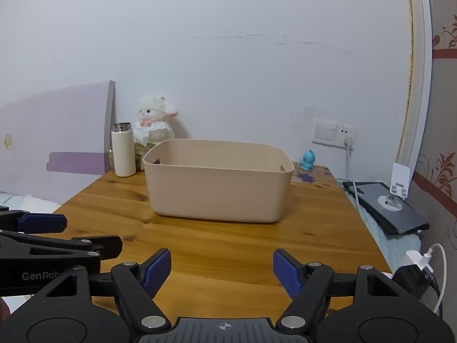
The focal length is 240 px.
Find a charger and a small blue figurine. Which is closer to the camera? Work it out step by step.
Charger: pixel (423, 259), depth ≈ 21.9 cm
Small blue figurine: pixel (308, 159), depth ≈ 76.7 cm
Depths: 21.9 < 76.7
Answer: charger
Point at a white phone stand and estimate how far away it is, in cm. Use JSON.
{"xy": [388, 207], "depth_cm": 64.4}
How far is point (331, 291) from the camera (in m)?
0.084
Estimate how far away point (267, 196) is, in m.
0.433
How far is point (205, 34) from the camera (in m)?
0.687
